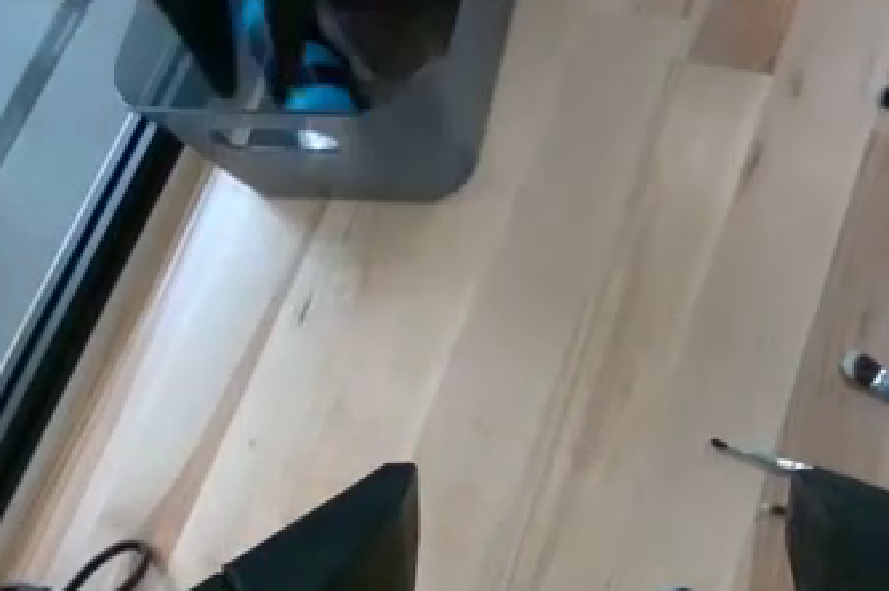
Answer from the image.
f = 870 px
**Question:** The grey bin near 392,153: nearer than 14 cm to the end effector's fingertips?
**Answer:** nope

